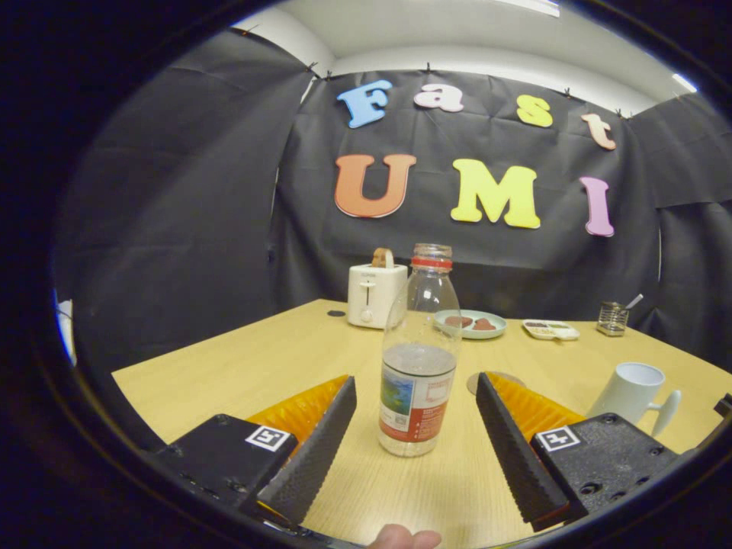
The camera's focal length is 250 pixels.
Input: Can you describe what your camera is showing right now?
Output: A clear plastic bottle stands between my two gripper jaws on a wooden table, with a toaster, a mug and some dishes around it and colourful letters on a black backdrop behind.
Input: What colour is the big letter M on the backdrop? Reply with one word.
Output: Yellow
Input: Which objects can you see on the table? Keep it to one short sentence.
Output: I can see a plastic bottle, a toaster, a mug, a divided plate, a small white tray and a glass holding a utensil.
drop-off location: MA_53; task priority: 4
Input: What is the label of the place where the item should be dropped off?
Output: It's MA_53.
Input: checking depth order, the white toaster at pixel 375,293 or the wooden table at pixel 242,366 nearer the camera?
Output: The wooden table.
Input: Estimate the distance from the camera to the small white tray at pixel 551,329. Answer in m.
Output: 0.509 m.
